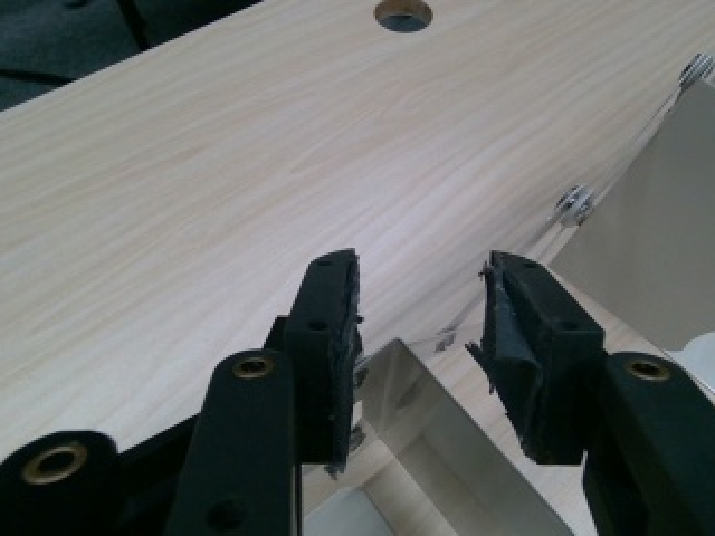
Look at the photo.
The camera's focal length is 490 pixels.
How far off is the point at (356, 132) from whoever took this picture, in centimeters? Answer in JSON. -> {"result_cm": 34.3}
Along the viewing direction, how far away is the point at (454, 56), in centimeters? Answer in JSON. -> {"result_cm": 38.0}
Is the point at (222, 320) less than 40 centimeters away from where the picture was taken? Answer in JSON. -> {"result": true}
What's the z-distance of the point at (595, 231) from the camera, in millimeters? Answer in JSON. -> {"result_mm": 242}
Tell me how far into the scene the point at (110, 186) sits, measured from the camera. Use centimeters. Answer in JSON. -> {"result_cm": 32.4}
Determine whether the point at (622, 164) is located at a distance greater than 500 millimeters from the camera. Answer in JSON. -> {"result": false}
